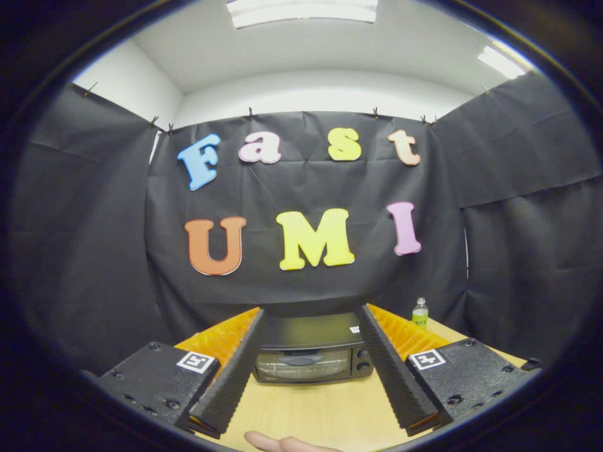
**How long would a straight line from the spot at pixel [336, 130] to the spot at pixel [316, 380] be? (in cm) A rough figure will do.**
141 centimetres

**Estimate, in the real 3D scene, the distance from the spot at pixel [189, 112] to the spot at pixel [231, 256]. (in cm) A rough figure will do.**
146 centimetres

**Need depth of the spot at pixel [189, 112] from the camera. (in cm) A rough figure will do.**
128 centimetres

